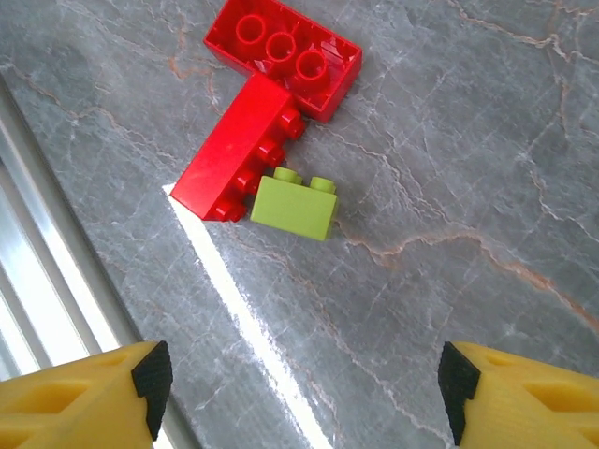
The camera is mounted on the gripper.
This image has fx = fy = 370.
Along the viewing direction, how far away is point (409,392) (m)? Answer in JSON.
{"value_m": 0.17}
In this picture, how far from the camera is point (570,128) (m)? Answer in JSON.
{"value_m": 0.16}
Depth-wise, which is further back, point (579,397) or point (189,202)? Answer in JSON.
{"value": "point (189,202)"}
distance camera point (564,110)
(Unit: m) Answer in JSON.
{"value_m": 0.16}
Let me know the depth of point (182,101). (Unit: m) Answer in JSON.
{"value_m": 0.19}
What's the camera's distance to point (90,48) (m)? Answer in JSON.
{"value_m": 0.19}
